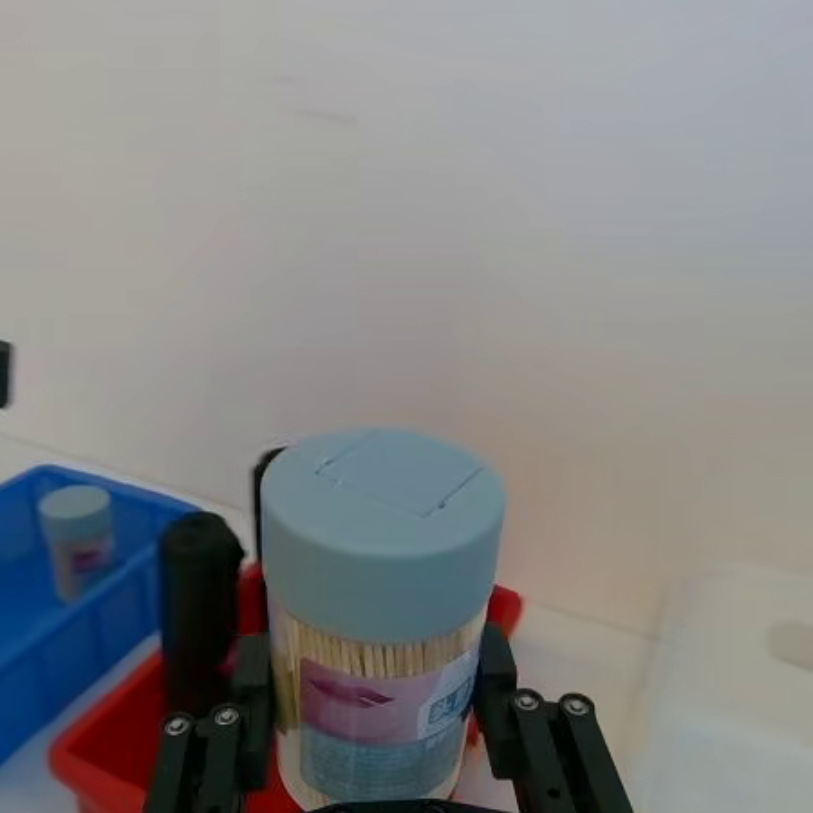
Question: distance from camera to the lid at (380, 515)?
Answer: 0.12 m.

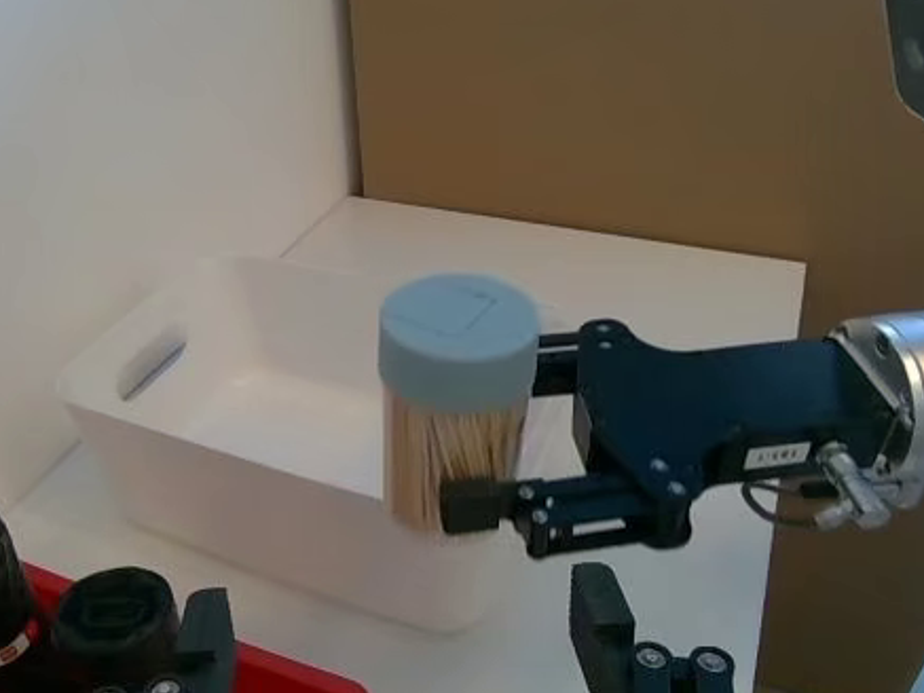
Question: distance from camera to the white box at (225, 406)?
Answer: 0.67 m.

